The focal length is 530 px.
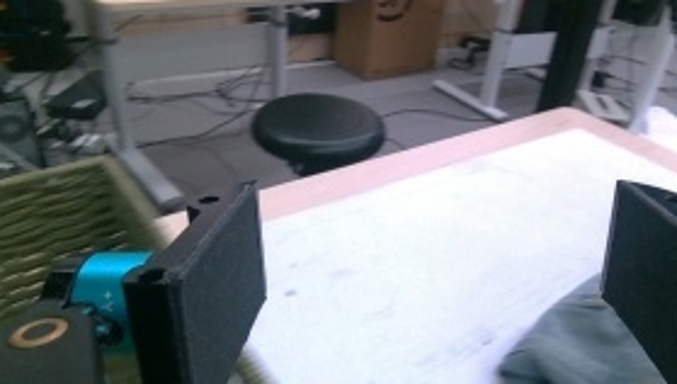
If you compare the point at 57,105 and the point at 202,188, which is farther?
the point at 57,105

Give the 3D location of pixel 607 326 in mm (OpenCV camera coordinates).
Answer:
(170, 85, 315)

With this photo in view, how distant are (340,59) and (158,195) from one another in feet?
5.107

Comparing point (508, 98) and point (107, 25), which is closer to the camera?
point (107, 25)

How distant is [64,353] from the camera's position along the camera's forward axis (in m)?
0.063

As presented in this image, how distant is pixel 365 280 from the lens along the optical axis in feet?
1.372

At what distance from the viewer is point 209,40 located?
1.871 m

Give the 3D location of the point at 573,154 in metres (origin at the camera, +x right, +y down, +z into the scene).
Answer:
(0.302, -0.049, 0.651)

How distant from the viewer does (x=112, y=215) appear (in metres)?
0.319

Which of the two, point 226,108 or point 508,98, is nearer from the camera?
point 226,108

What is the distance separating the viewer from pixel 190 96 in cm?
239.3

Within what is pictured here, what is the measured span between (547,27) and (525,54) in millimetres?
693

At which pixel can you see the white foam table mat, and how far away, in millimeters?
(445, 285), 417 millimeters

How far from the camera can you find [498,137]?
27.64 inches

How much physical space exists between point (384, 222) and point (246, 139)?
5.424ft

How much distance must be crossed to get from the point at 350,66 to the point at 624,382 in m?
2.643

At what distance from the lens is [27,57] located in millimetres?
2413

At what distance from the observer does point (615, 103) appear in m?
2.328
